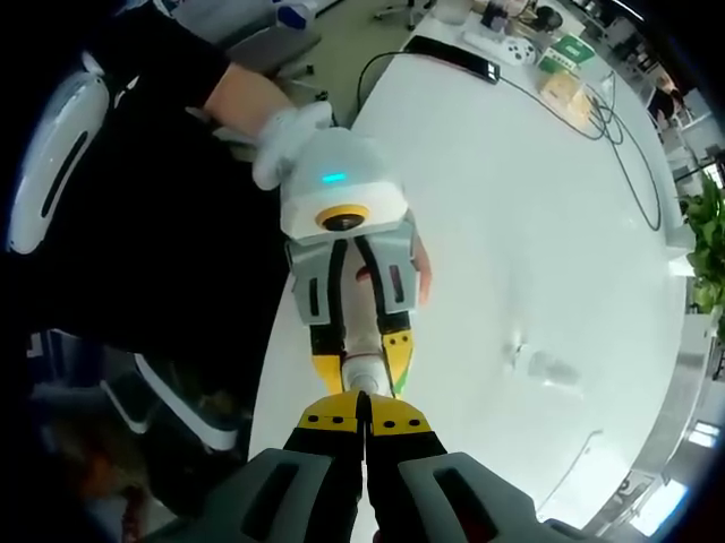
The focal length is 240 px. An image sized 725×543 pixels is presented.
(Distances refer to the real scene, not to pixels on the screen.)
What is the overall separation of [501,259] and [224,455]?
51.5 centimetres

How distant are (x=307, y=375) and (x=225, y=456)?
0.28m

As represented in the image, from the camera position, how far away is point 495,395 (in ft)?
0.79

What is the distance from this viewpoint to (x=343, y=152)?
101mm

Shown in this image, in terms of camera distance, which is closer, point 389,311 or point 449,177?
point 389,311

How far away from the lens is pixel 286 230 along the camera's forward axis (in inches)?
4.97

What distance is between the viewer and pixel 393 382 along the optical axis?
16.0 cm

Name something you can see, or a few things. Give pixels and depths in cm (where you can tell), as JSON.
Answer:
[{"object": "cover", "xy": [545, 364], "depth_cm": 18.3}, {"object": "plant", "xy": [709, 242]}, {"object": "bottle", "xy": [358, 307], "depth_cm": 23.9}, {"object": "white table", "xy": [545, 194], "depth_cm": 25.5}]

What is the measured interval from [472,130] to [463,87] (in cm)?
9.5

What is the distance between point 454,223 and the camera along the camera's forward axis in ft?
0.81

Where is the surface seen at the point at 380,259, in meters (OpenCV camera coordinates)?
(0.005, -0.014, 0.165)

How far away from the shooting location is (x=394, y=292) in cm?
16.4

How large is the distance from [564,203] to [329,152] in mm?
343

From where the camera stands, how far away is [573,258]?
0.25m

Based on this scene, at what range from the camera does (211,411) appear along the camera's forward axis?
26.8 centimetres

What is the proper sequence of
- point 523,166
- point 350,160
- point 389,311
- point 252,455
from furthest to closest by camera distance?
point 523,166 > point 252,455 > point 389,311 > point 350,160

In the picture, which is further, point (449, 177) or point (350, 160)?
point (449, 177)

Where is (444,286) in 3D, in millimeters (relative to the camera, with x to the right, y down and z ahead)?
(75, 7, 243)
